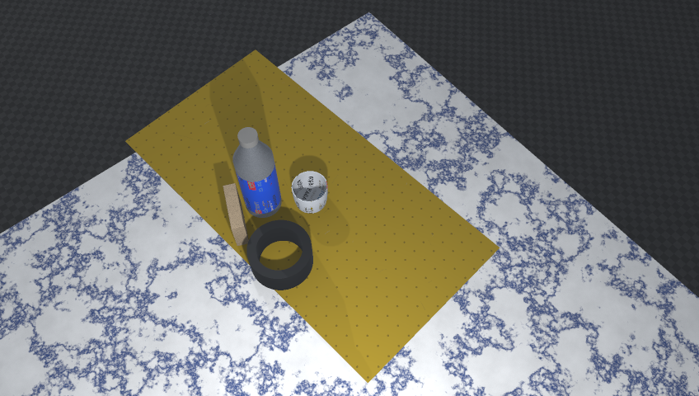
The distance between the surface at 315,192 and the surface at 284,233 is 11 centimeters.
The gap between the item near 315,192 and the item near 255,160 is 2 centimeters.
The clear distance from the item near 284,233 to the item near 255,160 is 4 centimeters.
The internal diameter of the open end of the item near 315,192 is 6 centimeters.
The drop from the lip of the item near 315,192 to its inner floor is 4 centimeters.
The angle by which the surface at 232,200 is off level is 0°.
